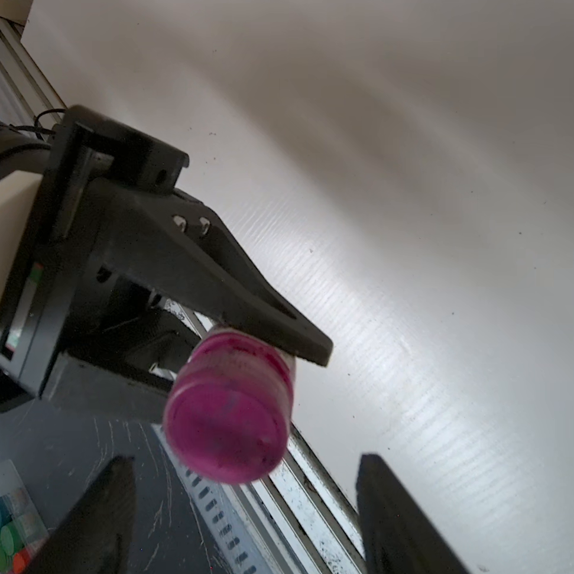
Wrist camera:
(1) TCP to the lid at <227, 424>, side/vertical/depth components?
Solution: Left by 3mm; up by 6mm; forward by 11mm
